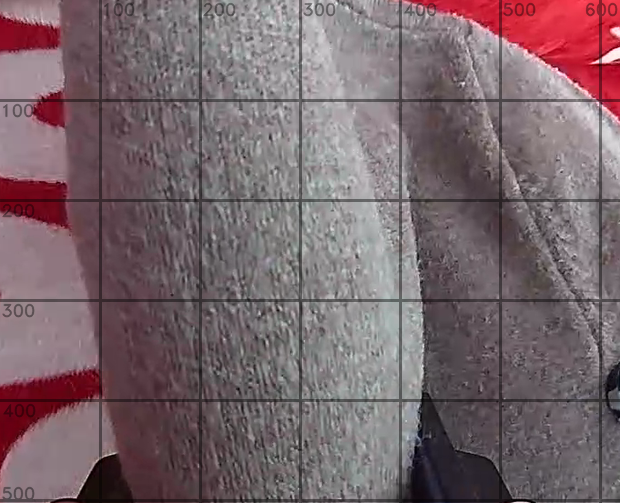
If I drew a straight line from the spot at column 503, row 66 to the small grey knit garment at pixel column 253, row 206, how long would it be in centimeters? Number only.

12

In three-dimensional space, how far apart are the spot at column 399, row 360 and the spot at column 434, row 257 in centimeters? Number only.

6

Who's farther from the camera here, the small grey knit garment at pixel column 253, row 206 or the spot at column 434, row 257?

spot at column 434, row 257

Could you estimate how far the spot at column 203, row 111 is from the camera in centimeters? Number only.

8

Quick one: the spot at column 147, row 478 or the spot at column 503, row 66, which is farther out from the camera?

spot at column 503, row 66

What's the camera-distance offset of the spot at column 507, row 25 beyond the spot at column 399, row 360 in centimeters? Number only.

22

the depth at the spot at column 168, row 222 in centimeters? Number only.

8

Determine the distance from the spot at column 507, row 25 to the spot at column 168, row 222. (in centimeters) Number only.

31

